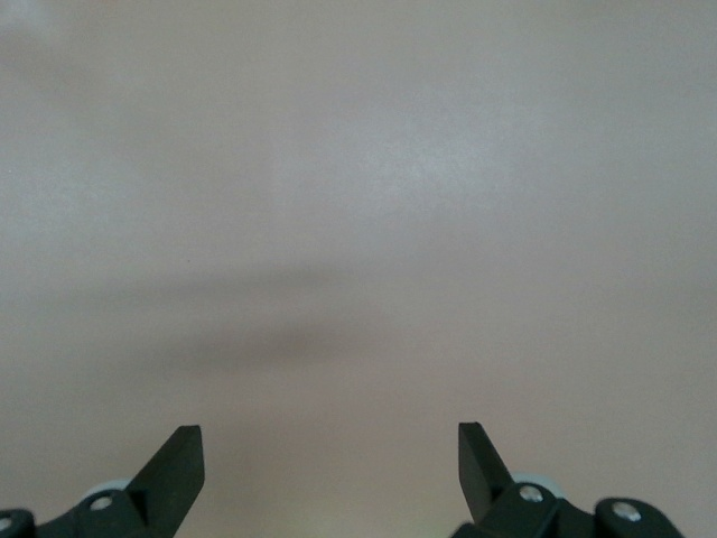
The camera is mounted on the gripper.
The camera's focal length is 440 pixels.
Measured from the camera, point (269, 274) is 62.5 centimetres away.
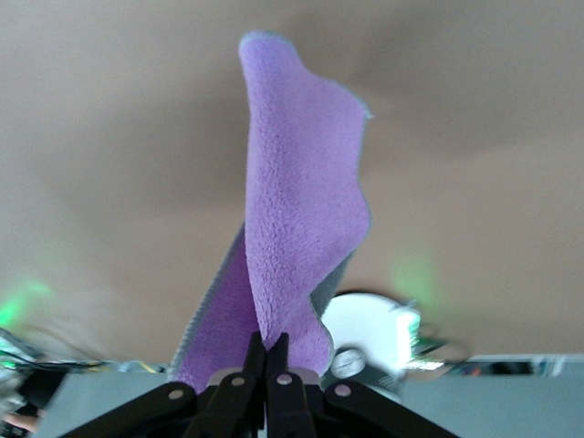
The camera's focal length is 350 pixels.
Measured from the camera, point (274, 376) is 11.9 centimetres away.
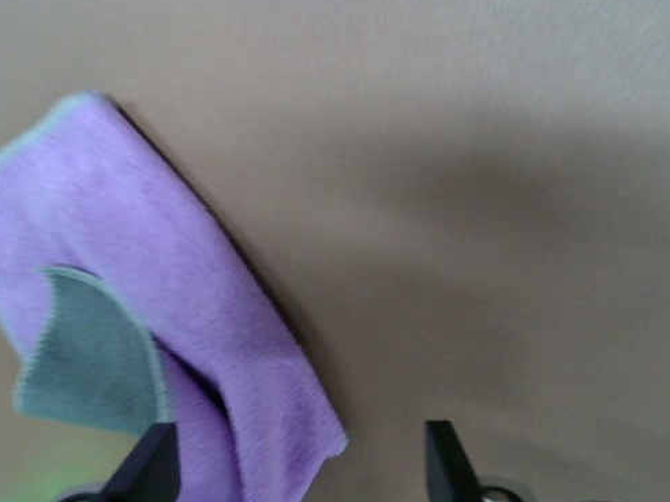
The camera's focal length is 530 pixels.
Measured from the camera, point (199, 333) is 23.3 centimetres away.
